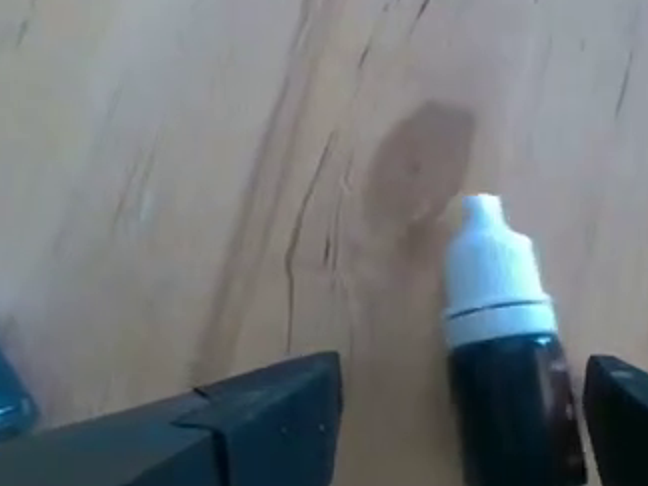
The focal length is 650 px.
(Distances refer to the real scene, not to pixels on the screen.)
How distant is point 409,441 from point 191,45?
84 millimetres

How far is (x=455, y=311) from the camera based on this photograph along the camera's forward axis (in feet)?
0.32

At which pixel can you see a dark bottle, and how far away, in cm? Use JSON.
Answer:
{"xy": [509, 389], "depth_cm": 9.2}

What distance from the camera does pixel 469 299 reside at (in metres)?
0.10

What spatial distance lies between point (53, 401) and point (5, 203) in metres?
0.04

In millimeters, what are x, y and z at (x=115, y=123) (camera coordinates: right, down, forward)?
(-38, -22, 125)

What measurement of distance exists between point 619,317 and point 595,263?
1.0 cm

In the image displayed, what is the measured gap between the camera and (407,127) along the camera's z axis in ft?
0.39

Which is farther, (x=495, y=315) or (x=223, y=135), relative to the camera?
(x=223, y=135)

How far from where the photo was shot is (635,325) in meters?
0.11

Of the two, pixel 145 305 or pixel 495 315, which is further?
pixel 145 305

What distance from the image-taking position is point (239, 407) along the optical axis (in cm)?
7.7

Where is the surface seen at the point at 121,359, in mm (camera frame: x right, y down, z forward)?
(-34, 20, 114)

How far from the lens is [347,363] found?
0.11 m

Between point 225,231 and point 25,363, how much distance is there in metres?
0.04

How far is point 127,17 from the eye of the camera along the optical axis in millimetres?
131

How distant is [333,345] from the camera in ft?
0.36
